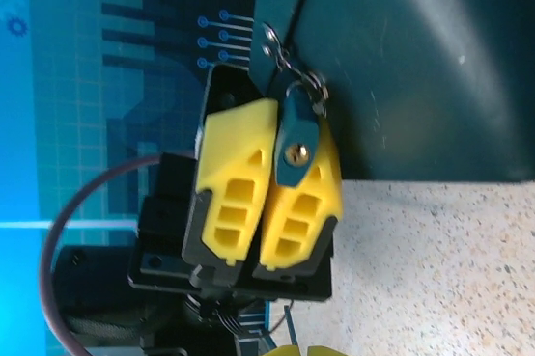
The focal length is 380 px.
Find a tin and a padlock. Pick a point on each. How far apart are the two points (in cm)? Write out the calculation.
Tin: at (444, 77), depth ~ 7.4 cm
Padlock: at (295, 135), depth ~ 11.7 cm
Difference in the image plane ~ 3.0 cm
Depth difference = 11.7 - 7.4 = 4.3 cm
Distance = sqrt(difference in the image plane**2 + depth difference**2) = sqrt(3.0**2 + 4.3**2) = 5.2 cm
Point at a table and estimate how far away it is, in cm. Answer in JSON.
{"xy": [473, 280], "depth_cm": 23.8}
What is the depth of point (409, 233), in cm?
30.3
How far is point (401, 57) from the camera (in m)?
0.08
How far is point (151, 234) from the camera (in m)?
0.18
